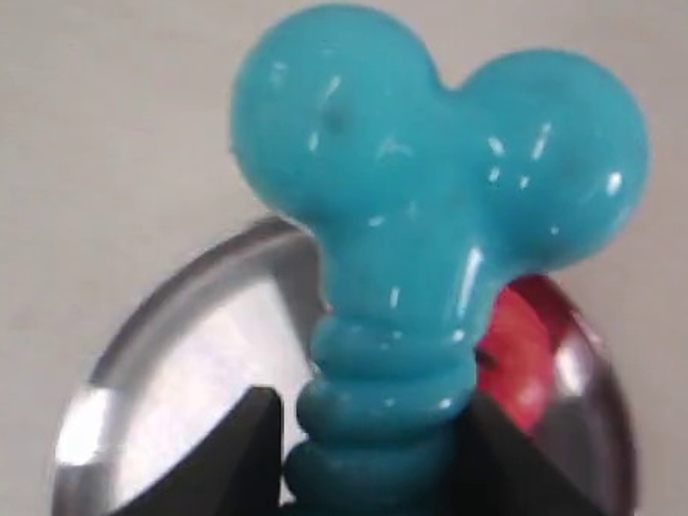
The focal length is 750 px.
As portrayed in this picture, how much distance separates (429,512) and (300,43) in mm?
65

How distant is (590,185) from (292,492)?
0.190 ft

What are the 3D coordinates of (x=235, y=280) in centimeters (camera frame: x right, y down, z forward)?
(-5.1, 1.1, 35.8)

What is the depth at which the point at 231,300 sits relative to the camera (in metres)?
0.36

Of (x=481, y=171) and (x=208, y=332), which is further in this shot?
(x=208, y=332)

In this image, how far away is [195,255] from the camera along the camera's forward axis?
360 mm

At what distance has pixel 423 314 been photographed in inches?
4.23

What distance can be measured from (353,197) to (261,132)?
1.6 centimetres

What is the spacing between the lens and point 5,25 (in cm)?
38.0

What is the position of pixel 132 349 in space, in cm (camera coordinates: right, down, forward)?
(-9.7, 4.2, 35.0)

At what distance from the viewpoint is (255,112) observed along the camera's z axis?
106mm

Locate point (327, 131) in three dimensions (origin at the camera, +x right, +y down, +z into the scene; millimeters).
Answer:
(-2, -17, 103)

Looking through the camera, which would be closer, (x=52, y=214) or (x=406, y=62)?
(x=406, y=62)

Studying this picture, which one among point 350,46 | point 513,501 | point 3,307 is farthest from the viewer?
point 3,307

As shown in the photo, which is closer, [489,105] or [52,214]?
[489,105]

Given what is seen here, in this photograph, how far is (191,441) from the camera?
1.151 feet

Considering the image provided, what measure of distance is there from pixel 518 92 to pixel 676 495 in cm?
32.7

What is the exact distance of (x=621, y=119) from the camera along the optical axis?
10.8 centimetres

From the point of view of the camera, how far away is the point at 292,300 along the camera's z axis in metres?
0.36

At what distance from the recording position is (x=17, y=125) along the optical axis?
1.221ft

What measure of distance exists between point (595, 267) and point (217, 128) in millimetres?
204

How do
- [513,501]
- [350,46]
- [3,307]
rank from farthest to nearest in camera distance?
[3,307]
[350,46]
[513,501]

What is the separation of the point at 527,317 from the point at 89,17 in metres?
0.26
